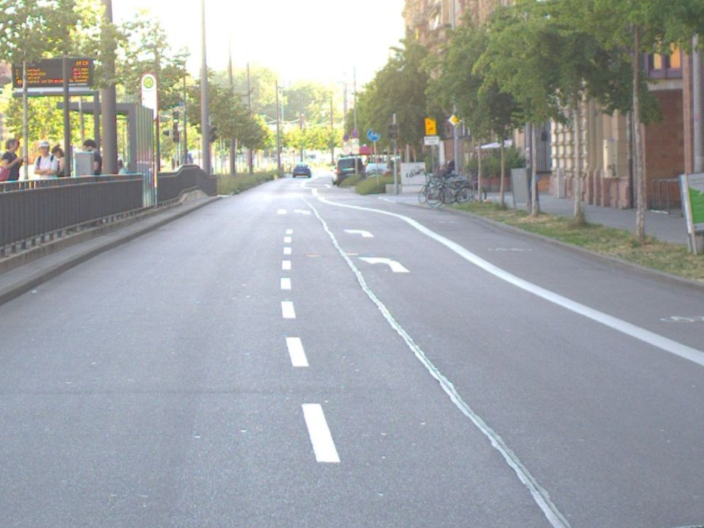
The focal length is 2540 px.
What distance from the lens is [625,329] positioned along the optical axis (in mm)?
23531

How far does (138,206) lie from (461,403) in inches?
1458

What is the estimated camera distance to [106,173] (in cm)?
4850

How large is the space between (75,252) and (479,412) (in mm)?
22968

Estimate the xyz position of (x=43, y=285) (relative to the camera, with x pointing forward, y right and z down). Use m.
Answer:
(29.17, -3.56, 0.25)

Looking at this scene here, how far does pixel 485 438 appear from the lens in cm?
1440

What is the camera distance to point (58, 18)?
140ft

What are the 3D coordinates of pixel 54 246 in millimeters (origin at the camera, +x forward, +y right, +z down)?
(36592, -4300, -255)

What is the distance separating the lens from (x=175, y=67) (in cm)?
7470

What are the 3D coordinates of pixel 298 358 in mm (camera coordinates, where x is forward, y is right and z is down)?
(20011, -422, 736)

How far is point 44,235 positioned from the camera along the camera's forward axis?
115ft

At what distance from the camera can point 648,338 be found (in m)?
22.3

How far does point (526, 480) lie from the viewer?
41.1 ft

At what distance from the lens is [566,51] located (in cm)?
5216
